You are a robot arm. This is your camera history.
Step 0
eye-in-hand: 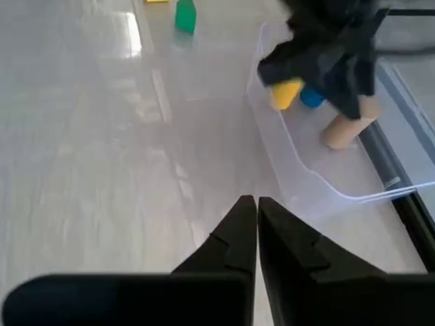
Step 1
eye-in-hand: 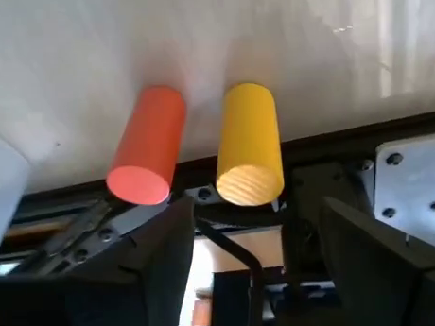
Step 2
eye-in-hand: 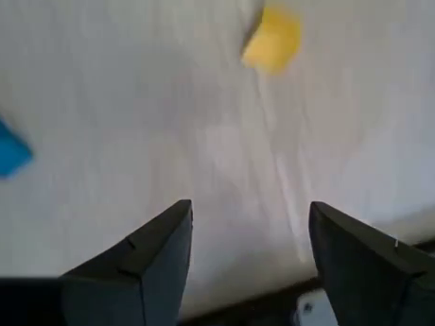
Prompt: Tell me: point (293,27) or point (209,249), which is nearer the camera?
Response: point (293,27)

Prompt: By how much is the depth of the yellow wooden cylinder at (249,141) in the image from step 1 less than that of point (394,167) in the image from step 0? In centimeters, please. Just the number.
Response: 18.8

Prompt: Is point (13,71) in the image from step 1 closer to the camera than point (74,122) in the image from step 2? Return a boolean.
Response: True

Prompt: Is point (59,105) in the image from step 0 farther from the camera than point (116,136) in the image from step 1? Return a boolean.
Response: True

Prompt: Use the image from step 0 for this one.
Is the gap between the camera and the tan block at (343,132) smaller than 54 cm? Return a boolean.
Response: True

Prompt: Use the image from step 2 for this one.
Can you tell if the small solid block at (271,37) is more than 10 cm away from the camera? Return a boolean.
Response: True

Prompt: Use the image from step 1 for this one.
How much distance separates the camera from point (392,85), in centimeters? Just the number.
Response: 16.1

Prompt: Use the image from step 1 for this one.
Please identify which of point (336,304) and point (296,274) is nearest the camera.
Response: point (336,304)

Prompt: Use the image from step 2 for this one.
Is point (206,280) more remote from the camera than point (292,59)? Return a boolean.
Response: True

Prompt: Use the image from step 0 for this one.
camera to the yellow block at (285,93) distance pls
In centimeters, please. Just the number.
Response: 33.1

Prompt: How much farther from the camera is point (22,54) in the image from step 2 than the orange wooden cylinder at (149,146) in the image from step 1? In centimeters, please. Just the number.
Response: 5.8

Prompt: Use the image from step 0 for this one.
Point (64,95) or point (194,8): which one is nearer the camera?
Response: point (64,95)

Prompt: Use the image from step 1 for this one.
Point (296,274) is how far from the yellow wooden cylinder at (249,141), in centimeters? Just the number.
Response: 7.4

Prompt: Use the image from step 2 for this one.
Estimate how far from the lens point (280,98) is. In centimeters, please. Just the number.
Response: 23.4

